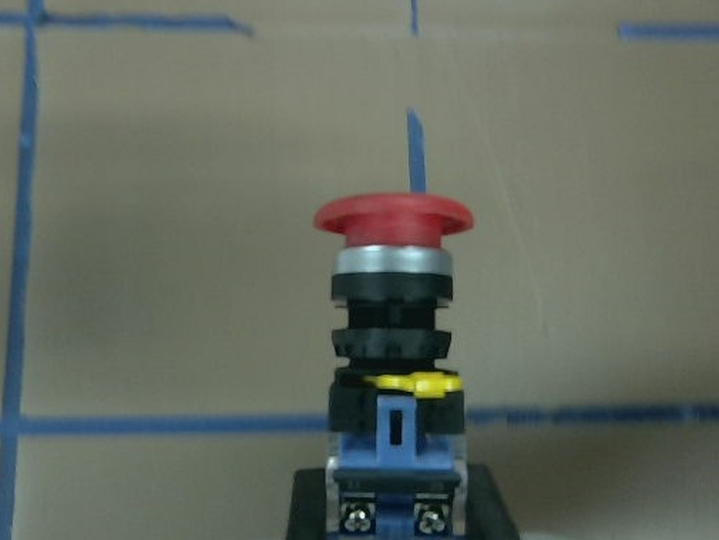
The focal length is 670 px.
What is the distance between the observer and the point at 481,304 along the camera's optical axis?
1.288 feet

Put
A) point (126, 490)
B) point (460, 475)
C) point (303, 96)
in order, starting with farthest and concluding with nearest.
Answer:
point (303, 96)
point (126, 490)
point (460, 475)

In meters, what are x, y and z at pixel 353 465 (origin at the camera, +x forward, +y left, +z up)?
(0.145, 0.001, -0.043)

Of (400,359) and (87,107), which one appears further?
(87,107)

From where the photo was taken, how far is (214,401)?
379 millimetres

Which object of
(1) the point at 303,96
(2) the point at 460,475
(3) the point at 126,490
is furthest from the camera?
(1) the point at 303,96

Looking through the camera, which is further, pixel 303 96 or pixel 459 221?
pixel 303 96

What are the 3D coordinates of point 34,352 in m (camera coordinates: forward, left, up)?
(0.376, 0.185, -0.047)

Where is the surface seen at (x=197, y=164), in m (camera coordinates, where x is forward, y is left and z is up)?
(0.393, 0.096, 0.062)

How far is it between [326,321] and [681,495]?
0.227 metres

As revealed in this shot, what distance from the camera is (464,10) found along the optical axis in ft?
1.357

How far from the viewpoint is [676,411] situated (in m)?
0.391

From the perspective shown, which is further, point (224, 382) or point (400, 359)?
point (224, 382)

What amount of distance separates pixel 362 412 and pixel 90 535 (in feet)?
0.949

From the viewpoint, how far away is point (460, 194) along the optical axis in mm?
400

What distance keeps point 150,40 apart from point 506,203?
0.773ft

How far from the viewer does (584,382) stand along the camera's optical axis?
39.0cm

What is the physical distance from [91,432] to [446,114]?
27.8cm

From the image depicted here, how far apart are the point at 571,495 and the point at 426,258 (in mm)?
284

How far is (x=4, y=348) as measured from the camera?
375 millimetres

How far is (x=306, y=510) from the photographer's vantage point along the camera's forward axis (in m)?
0.138

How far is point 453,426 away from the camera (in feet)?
0.482

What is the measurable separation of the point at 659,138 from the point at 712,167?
0.036 m
